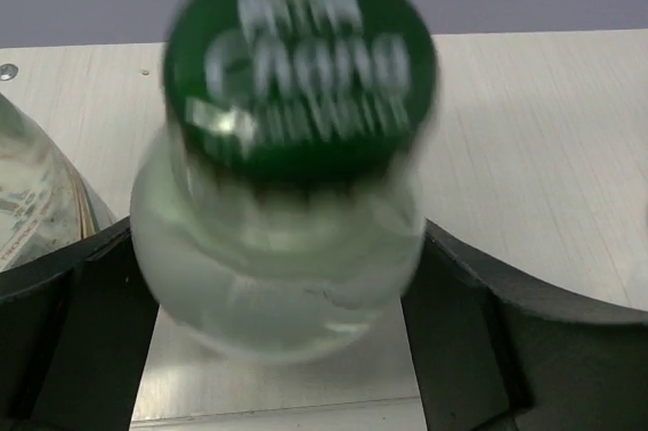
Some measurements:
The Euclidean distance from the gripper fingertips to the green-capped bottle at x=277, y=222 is 25mm.
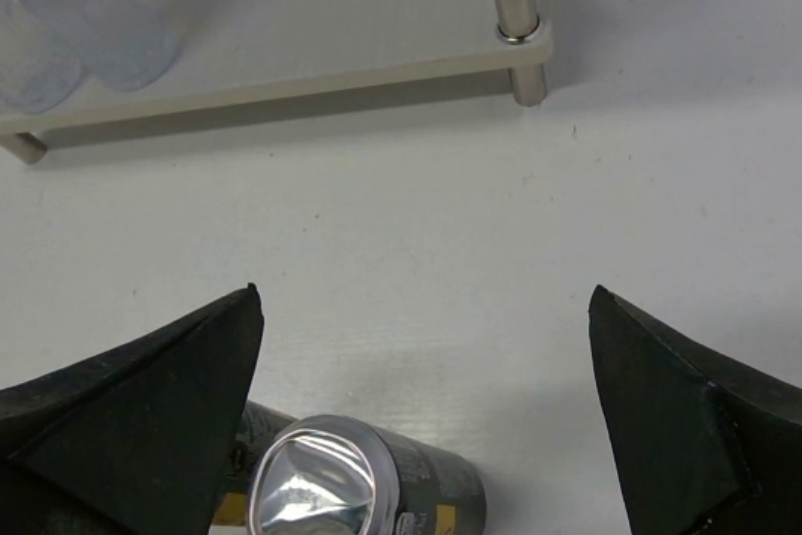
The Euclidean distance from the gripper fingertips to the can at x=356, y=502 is 82mm.
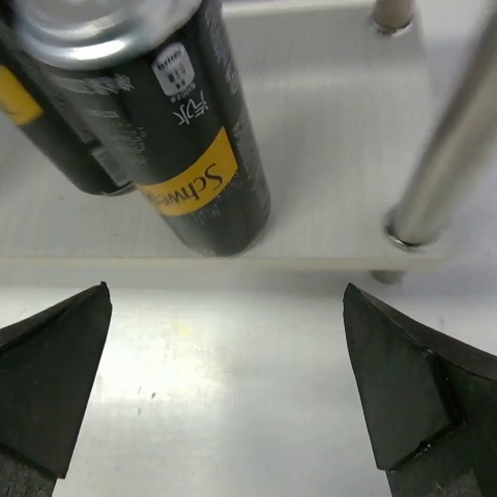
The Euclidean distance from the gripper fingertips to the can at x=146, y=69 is 80mm.
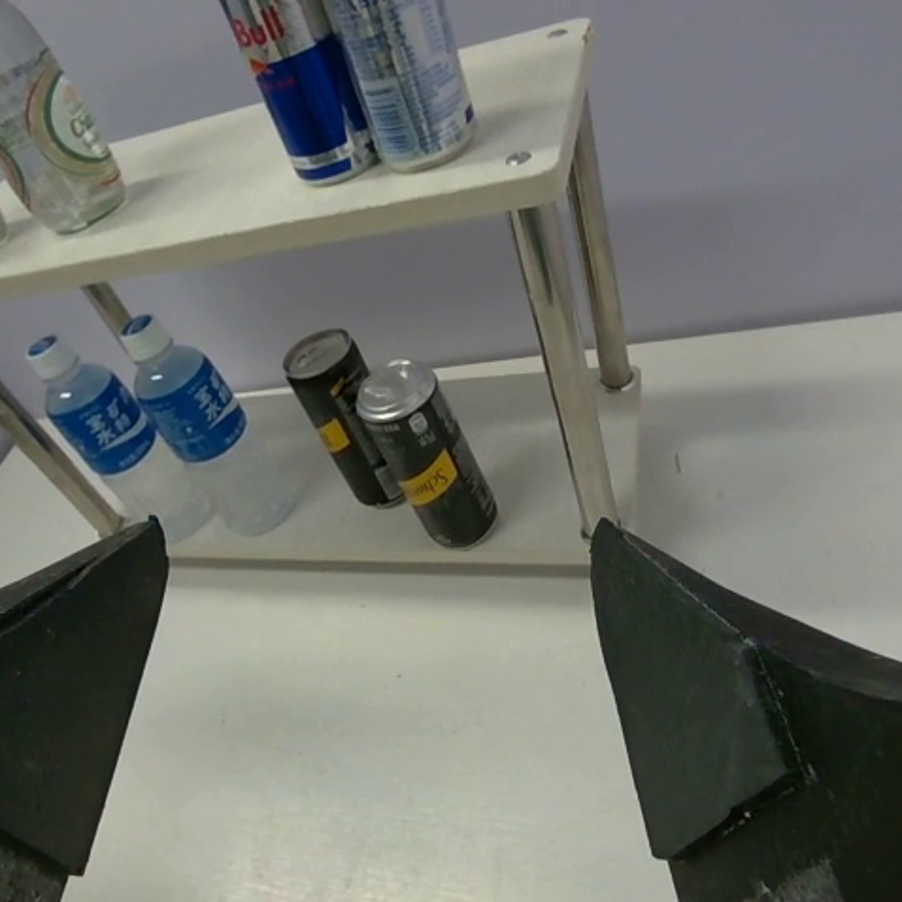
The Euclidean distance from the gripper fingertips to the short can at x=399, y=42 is 264mm.
